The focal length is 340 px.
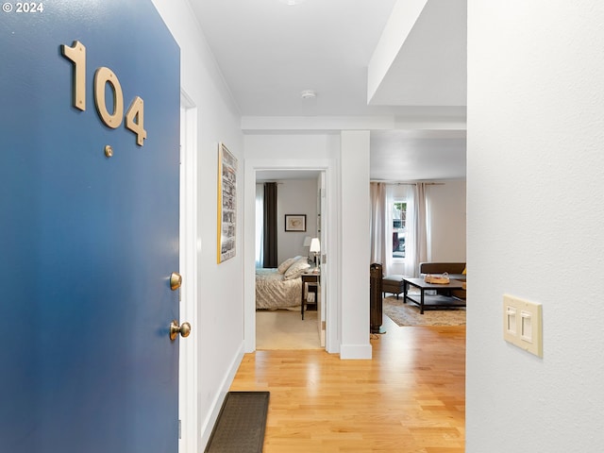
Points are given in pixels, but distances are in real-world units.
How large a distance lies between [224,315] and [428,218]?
20.5ft

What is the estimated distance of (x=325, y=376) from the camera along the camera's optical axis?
10.0ft

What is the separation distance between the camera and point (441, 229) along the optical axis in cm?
782

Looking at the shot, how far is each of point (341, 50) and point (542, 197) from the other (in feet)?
6.06

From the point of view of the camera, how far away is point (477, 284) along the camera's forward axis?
3.06 ft

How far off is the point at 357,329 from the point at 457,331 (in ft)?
5.82

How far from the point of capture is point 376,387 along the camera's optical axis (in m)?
2.86

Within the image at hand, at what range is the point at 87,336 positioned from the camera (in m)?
0.75

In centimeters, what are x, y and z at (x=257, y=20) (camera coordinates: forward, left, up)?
(185, 24, 111)

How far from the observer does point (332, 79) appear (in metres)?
2.62

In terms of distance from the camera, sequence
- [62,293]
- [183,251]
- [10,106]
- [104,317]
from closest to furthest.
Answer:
[10,106]
[62,293]
[104,317]
[183,251]

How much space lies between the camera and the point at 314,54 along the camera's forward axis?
87.6 inches

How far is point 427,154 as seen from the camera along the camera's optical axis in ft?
16.3

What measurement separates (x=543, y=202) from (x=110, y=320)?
100cm

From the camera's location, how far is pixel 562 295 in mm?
627

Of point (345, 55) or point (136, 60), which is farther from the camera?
point (345, 55)

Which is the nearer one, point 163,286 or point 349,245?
point 163,286

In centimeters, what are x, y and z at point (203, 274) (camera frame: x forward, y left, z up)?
(210, 60, -29)

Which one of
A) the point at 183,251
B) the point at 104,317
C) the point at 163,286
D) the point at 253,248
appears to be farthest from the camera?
the point at 253,248

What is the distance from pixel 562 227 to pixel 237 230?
2.93m

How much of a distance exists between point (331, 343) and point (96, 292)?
3120 millimetres

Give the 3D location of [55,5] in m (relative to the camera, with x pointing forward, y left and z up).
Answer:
(0.64, 0.46, 0.42)

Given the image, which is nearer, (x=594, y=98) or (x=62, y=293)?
(x=594, y=98)
